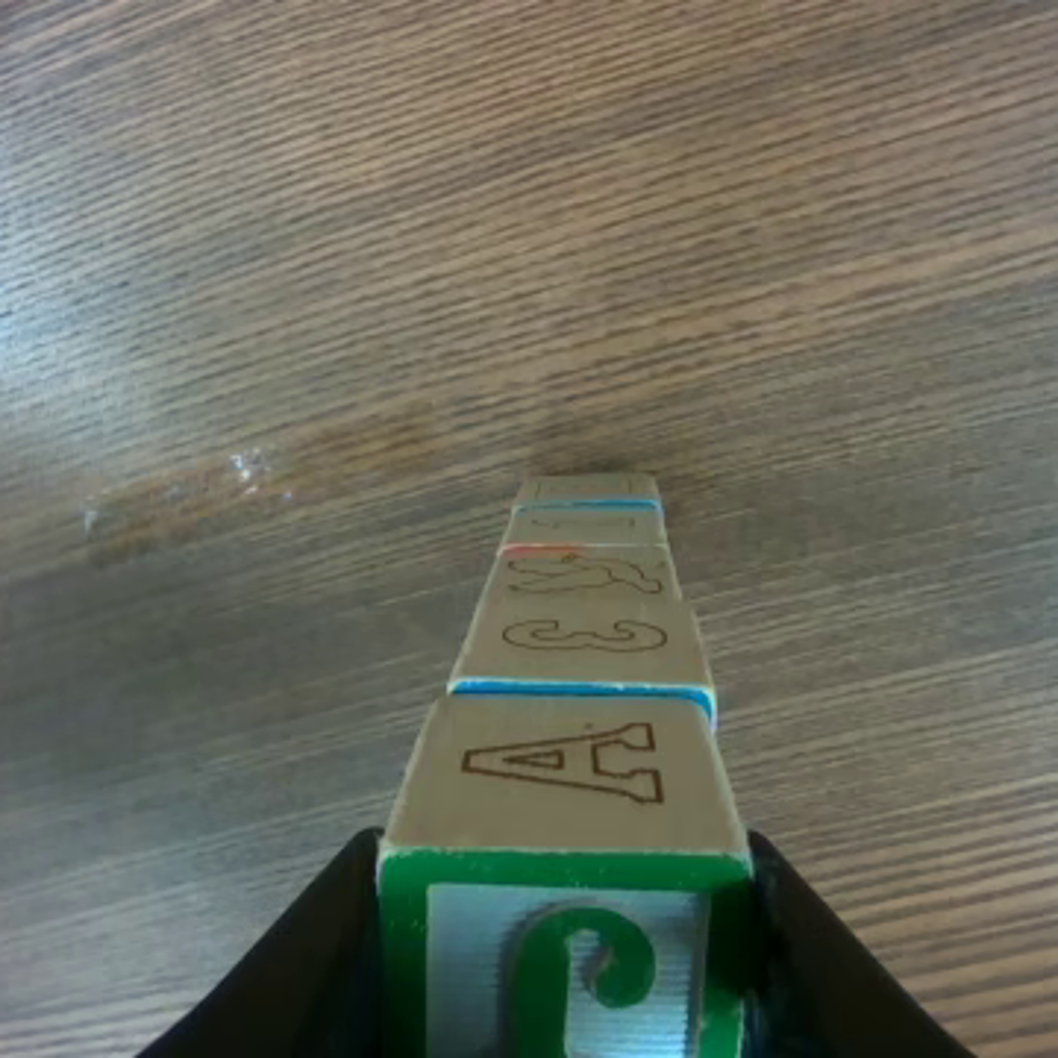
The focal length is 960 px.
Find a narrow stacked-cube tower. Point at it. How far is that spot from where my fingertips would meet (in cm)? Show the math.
Where the fingertips would meet: pixel (562, 877), depth: about 9.5 cm
Narrow stacked-cube tower: pixel (562, 862), depth: about 7.6 cm
Ahead = object depth - fingertip depth = 7.6 - 9.5 = -1.9 cm
Right of the fingertips: about 0.0 cm
Down from the fingertips: about -0.8 cm
Total distance = sqrt(ahead^2 + right^2 + down^2) = sqrt((-1.9)^2 + 0.0^2 + (-0.8)^2) = 2.1 cm
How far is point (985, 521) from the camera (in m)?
0.219
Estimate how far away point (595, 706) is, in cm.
10.1
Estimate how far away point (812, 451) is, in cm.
21.7
